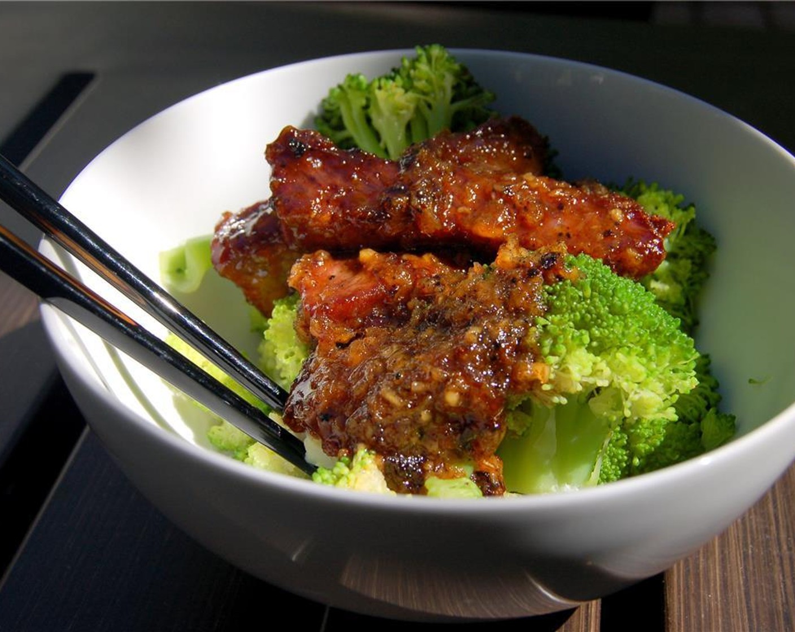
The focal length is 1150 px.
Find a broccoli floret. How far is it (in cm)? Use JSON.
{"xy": [602, 388], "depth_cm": 22.1}
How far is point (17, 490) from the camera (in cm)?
26.3
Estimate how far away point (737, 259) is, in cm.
25.4
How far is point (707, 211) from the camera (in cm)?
26.6
